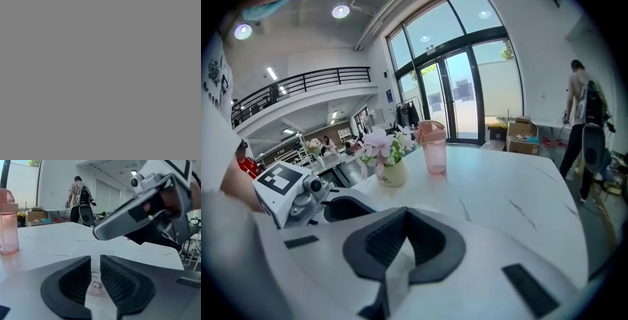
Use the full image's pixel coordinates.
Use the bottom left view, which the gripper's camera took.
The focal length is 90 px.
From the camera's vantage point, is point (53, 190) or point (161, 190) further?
point (53, 190)

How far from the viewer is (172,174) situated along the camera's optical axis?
0.245 feet

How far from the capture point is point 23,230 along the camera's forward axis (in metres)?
0.368

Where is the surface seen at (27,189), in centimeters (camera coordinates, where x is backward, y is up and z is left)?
(-157.2, 119.3, 193.0)

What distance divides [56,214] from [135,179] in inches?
89.72

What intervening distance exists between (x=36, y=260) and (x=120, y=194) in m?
5.413

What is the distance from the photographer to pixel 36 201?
1884 millimetres

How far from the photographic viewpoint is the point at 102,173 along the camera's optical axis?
10.178 ft

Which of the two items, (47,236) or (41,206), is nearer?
(47,236)

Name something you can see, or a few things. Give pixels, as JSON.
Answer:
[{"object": "small printed label", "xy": [95, 287]}]

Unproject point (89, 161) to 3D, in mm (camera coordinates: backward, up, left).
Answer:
(-1855, 2276, 314)

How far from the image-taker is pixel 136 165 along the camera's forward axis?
215.0 cm

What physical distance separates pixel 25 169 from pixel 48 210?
1379 mm

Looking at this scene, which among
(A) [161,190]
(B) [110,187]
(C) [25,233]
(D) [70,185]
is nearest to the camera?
(A) [161,190]

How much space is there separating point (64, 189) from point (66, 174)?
0.499 m

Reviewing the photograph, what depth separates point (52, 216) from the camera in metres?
1.944

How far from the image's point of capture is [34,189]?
1713 mm

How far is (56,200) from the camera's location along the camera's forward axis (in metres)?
2.105
